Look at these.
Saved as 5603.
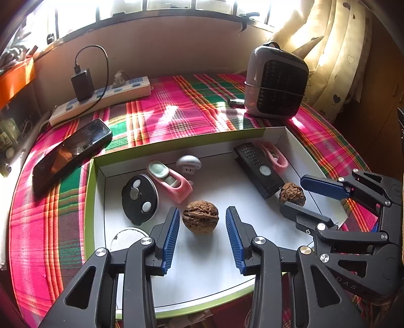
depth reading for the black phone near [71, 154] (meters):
0.165
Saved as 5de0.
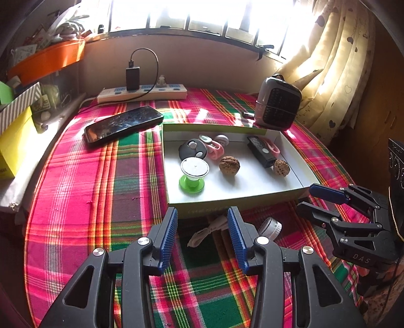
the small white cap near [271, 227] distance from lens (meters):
0.154
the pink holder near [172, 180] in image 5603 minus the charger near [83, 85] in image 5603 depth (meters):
-0.076
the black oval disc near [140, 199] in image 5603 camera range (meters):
0.127
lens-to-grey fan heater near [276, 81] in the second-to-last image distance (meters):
0.198
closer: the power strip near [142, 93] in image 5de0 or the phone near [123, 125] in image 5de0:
phone
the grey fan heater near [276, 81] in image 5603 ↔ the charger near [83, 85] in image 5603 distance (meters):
0.374
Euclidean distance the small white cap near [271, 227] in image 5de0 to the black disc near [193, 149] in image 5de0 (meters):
0.150
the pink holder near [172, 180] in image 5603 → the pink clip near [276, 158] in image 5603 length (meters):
0.128
